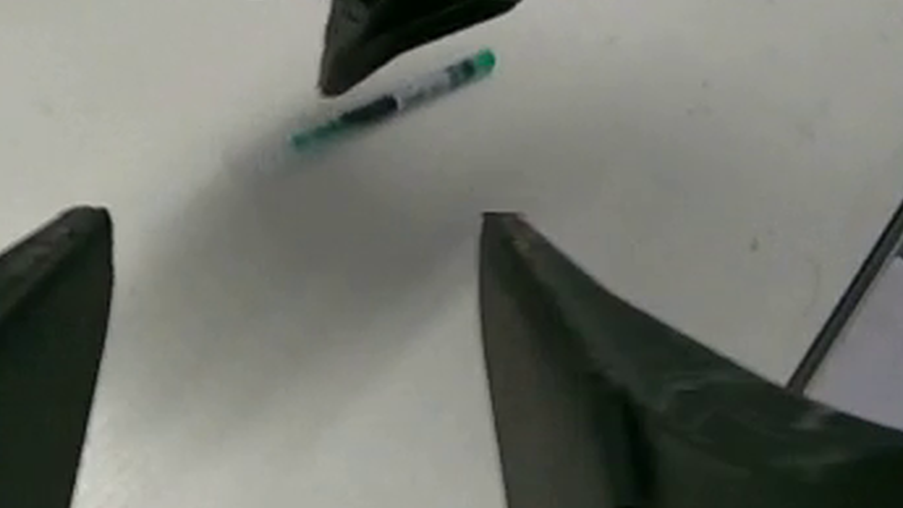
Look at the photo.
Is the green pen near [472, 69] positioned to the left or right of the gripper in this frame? right
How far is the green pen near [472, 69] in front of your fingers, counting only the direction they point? roughly 24.3 centimetres
